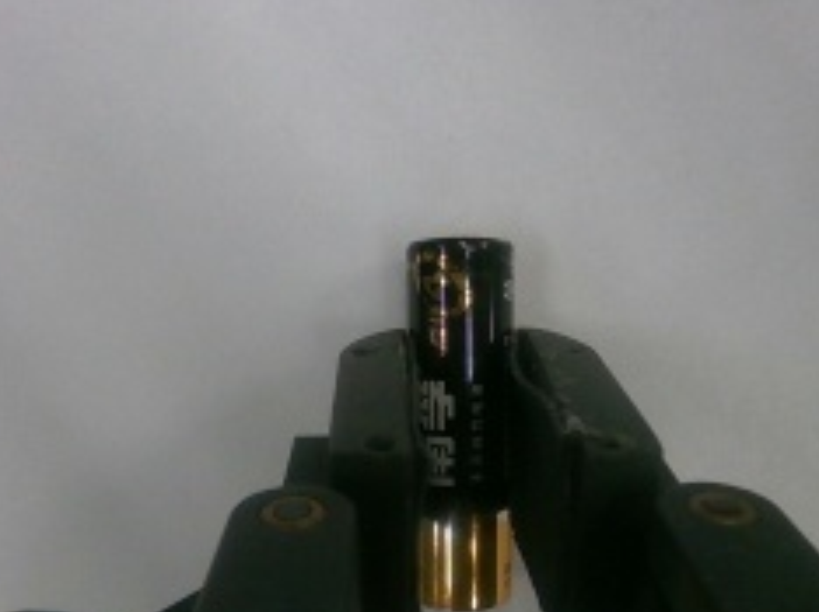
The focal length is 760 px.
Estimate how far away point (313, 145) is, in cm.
10.8
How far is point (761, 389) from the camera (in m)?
0.11
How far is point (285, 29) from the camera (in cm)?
10.7
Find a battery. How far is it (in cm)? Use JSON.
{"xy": [463, 414], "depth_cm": 8.7}
